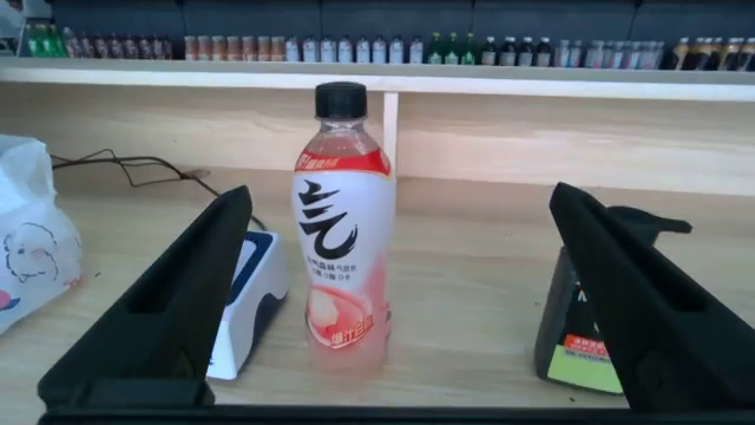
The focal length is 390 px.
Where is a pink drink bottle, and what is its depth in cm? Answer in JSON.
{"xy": [343, 236], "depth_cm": 23.0}
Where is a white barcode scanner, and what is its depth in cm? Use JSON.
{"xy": [248, 300], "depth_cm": 29.6}
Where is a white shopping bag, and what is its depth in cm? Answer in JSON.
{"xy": [30, 236], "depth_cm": 35.8}
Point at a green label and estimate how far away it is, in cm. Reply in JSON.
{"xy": [580, 368], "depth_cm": 27.3}
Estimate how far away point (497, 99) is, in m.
0.557
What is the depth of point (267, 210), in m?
0.540
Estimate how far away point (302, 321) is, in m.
0.346
